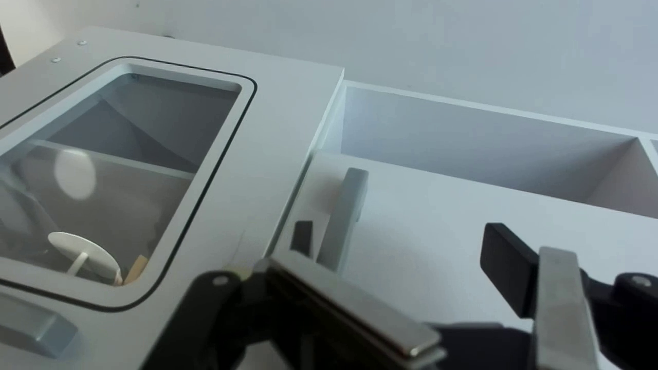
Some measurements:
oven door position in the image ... (277, 128)
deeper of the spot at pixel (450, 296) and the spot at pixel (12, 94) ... the spot at pixel (12, 94)
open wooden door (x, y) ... open wooden door not found
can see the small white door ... true
